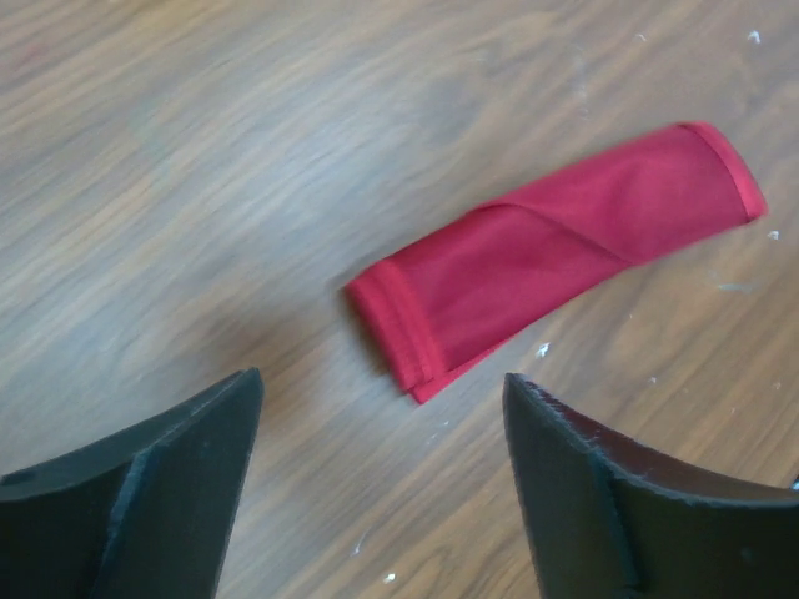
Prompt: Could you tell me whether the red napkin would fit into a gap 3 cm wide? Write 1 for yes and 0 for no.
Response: 0

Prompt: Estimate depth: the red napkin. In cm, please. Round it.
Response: 23

